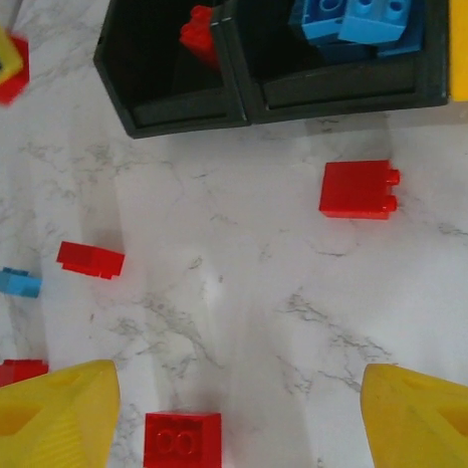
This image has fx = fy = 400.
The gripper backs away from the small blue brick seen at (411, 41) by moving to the left.
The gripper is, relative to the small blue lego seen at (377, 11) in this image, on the left.
